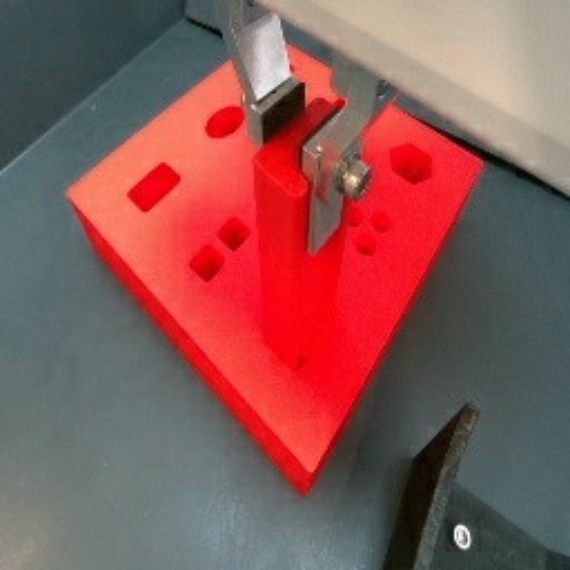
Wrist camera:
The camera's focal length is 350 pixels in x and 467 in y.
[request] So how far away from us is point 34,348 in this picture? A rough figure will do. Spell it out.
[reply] Twenty-five centimetres.
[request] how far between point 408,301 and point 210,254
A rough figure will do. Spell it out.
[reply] Thirteen centimetres.
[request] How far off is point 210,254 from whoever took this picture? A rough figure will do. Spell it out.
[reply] Twenty-four centimetres.
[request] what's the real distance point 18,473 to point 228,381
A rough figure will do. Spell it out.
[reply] Fourteen centimetres.
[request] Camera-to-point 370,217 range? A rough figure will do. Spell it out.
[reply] Twenty-five centimetres.
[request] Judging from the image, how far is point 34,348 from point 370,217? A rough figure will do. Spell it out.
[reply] Twenty-five centimetres.
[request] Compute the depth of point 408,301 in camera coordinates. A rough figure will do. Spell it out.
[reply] Twenty-two centimetres.
